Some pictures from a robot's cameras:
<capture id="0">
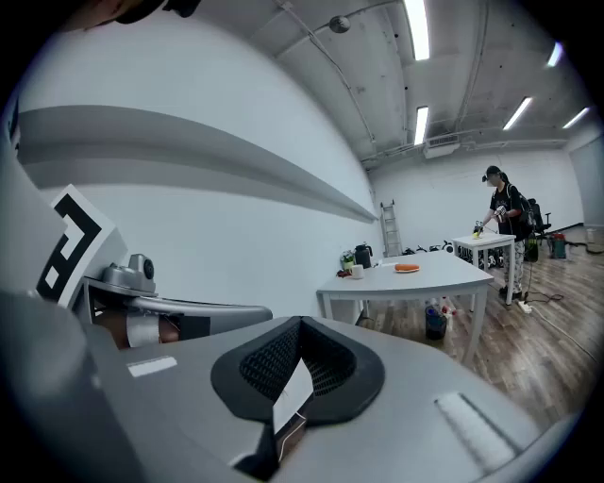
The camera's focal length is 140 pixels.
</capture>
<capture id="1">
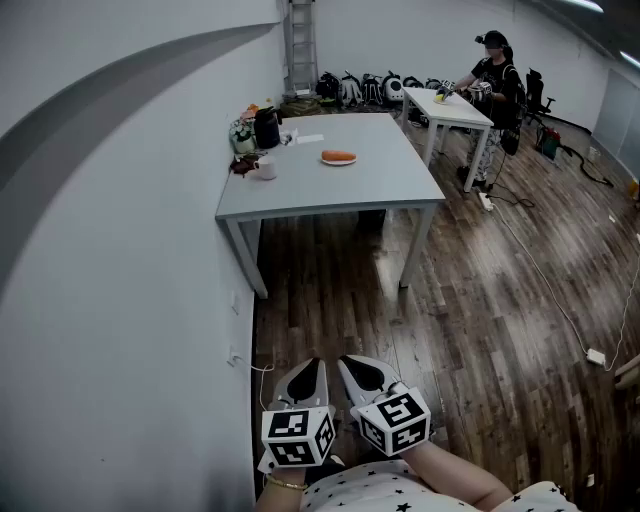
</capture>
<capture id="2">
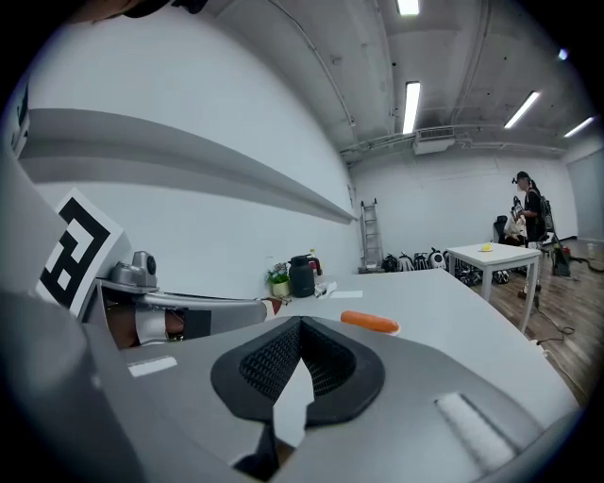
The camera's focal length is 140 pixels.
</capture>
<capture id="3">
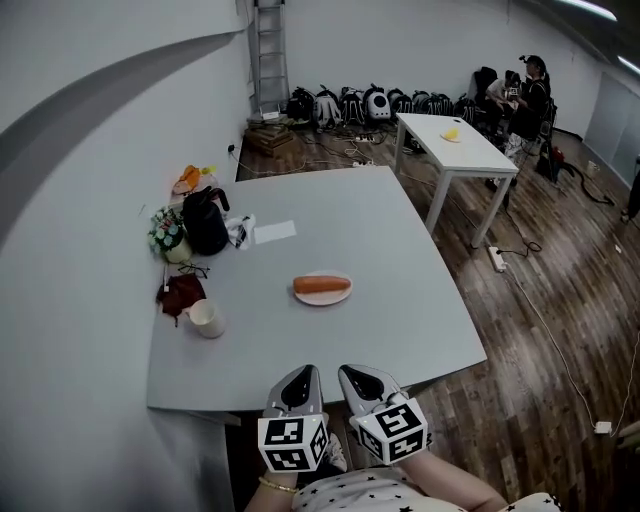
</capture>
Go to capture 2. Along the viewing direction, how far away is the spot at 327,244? 1.71 m.
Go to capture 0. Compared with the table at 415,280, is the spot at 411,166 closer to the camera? Nope.
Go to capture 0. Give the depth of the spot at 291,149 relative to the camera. 0.68 m.
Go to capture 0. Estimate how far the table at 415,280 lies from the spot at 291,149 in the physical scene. 0.98 m.
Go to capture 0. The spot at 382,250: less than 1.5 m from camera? Nope.
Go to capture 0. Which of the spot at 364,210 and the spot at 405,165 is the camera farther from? The spot at 405,165.
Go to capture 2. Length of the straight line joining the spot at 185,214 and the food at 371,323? 0.74 m.
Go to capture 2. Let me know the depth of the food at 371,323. 0.35 m.
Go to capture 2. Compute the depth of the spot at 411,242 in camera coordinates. 2.91 m.
